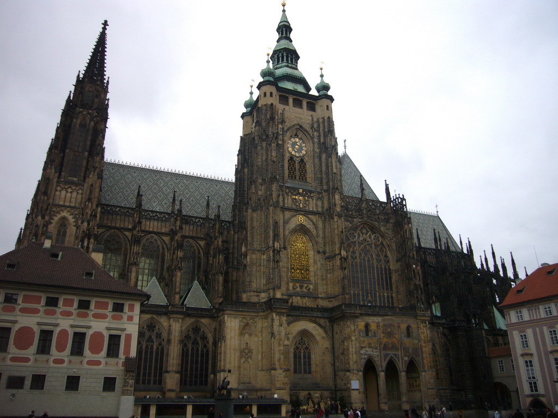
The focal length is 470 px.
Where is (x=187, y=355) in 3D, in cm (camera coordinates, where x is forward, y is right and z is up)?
(3856, -748, -1192)

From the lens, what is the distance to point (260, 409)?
3284cm

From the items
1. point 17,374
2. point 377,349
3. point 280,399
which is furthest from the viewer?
point 377,349

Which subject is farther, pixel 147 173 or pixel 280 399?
pixel 147 173

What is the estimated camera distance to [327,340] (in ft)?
132

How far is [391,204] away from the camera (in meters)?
48.2

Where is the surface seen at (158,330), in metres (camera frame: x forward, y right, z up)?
(38.00, -9.69, -9.77)

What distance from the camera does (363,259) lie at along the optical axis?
149 feet

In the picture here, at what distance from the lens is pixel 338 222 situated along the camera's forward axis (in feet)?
144

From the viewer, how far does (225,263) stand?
1758 inches

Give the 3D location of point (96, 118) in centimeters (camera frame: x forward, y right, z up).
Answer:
(4819, -1855, 923)

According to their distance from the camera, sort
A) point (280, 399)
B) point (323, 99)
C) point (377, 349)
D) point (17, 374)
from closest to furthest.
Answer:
point (17, 374) < point (280, 399) < point (377, 349) < point (323, 99)

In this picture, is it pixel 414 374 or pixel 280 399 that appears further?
pixel 414 374

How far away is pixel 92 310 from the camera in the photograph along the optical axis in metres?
29.3

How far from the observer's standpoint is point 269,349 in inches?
1462

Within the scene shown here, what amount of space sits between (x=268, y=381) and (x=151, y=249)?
18.1 m

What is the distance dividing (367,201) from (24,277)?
102 feet

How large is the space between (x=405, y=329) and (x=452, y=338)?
896 centimetres

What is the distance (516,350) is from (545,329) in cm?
339

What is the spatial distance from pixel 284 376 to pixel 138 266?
52.2ft

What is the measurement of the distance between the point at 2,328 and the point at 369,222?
3194cm

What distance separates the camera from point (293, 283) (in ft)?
138
